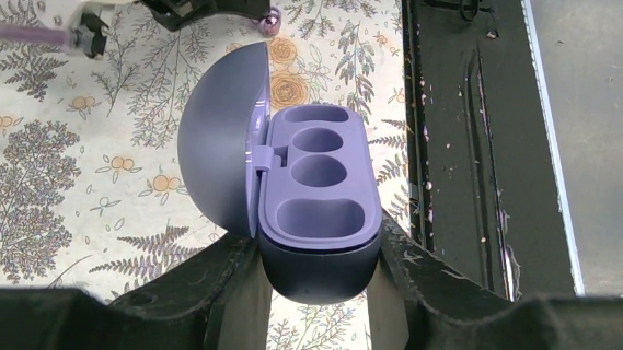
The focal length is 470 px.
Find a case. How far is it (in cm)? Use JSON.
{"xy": [277, 173], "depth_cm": 11.1}
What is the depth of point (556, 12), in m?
0.498
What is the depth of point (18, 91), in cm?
36.4
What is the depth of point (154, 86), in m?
0.387
